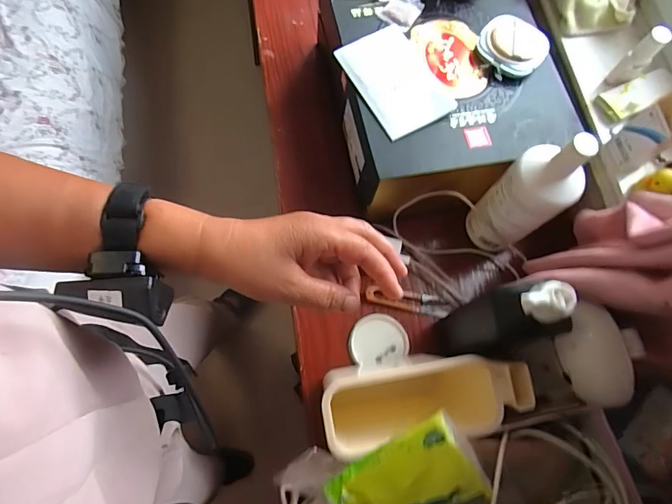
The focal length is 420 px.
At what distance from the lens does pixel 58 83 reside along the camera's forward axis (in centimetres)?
93.0

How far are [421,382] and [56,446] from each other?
35.9cm

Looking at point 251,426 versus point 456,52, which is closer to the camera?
point 456,52

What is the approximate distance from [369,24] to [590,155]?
29.3 cm

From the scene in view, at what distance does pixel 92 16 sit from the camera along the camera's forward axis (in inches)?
41.56

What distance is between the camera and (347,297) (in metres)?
0.307

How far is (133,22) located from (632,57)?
5.783ft

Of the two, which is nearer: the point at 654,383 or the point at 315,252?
the point at 315,252

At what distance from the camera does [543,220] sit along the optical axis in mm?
455

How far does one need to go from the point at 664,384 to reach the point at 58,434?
0.513 metres

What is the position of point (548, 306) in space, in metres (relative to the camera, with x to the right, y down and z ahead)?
(0.156, 0.041, 0.318)

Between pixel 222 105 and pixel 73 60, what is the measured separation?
3.012 ft

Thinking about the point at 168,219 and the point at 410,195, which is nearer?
the point at 168,219

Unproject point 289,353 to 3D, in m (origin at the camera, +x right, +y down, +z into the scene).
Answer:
(-0.138, 0.297, 1.214)

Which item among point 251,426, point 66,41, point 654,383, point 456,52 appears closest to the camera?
point 654,383

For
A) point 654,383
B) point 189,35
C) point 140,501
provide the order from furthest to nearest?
point 189,35 > point 654,383 > point 140,501

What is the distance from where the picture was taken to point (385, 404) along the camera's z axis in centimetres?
46.4

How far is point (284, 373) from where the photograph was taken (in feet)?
3.954

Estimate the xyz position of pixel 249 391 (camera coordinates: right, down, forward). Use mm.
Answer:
(-252, 403, 1186)

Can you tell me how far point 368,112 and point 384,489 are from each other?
1.214 feet

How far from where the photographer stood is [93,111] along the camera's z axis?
0.981 metres

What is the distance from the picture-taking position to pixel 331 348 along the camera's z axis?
500mm

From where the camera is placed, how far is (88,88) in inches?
38.26
